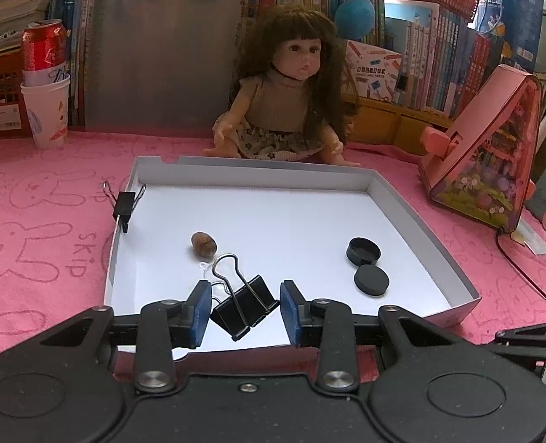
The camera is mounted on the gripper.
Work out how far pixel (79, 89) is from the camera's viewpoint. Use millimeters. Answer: 377 millimeters
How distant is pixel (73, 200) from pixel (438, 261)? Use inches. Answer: 15.1 inches
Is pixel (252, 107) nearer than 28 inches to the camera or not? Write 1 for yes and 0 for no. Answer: 1
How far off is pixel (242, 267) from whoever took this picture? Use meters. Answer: 0.259 meters
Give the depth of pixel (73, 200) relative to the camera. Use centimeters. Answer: 28.0 centimeters
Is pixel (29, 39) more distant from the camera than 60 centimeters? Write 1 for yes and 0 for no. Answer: 0
